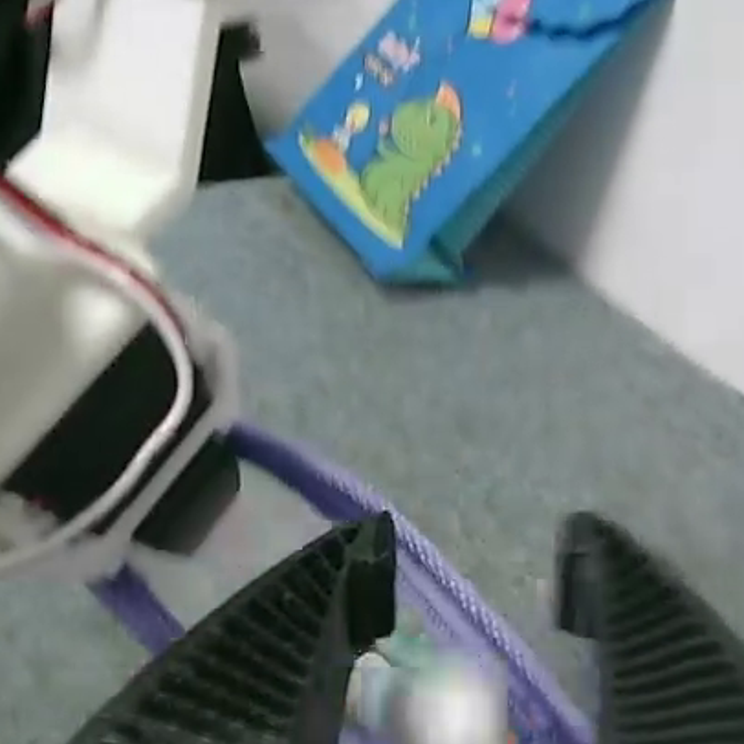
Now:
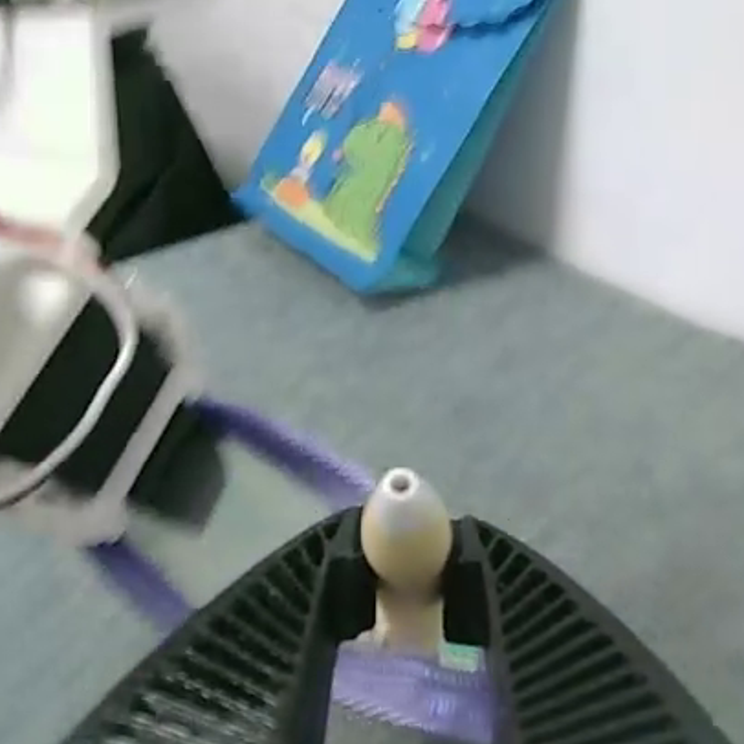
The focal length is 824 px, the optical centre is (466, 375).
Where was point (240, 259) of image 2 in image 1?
[261, 214]
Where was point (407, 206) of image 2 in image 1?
[445, 196]
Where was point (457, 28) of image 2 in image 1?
[536, 25]
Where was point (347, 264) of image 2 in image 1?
[370, 245]
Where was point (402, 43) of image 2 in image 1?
[476, 27]
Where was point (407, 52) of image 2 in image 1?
[480, 38]
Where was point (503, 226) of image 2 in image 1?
[534, 234]
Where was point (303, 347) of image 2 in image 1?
[312, 320]
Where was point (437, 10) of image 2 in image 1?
[519, 1]
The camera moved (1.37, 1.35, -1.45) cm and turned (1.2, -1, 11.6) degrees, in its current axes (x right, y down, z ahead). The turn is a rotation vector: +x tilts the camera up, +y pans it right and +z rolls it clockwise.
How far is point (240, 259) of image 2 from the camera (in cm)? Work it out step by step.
In image 1: (261, 214)
Lens distortion: small
Without the rotation = (261, 214) rotated by (-1.2, 1, -11.6) degrees = (251, 275)
Disparity in y = 275 - 259 = 16 px
Pixels from centre = 275 - 375 = -100 px
Depth = (focal length · move down - pixels from centre · move ahead) / disparity = (824 · 1.35 - (-100) · (-1.45)) / 16 = (1112.4 - 145) / 16 = 967.4 / 16 = 60.5 cm
